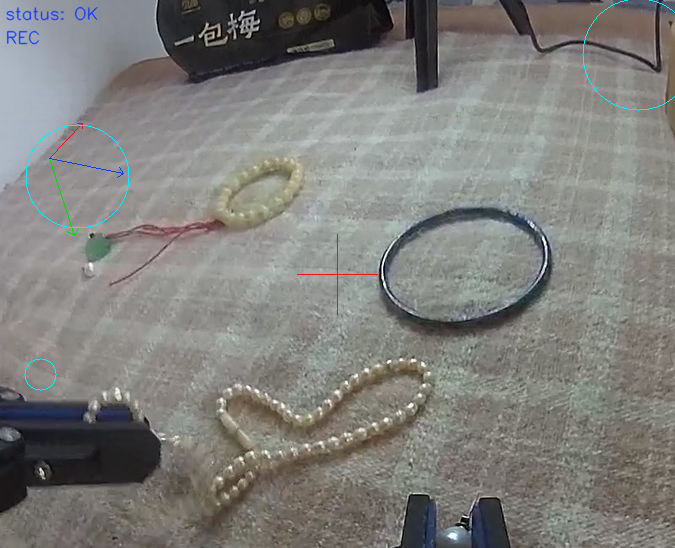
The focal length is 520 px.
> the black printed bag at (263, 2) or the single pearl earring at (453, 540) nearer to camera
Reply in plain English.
In this photo, of the black printed bag at (263, 2) and the single pearl earring at (453, 540), the one closer to the camera is the single pearl earring.
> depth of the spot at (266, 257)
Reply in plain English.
The spot at (266, 257) lies at roughly 9.9 inches from the camera.
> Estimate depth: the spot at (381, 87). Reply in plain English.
In camera coordinates, the spot at (381, 87) has a depth of 14.6 inches.
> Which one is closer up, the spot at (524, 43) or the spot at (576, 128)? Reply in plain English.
The nearer to the camera, of the spot at (524, 43) and the spot at (576, 128), is the spot at (576, 128).
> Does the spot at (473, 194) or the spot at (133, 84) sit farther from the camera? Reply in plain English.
Between the spot at (473, 194) and the spot at (133, 84), the greater distance from the camera belongs to the spot at (133, 84).
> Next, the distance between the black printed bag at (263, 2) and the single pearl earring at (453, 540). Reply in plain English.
Measured point to point, the black printed bag at (263, 2) and the single pearl earring at (453, 540) are 19.6 inches apart.
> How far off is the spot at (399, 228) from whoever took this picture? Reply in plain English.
Along the camera's viewing axis, the spot at (399, 228) is 9.3 inches out.
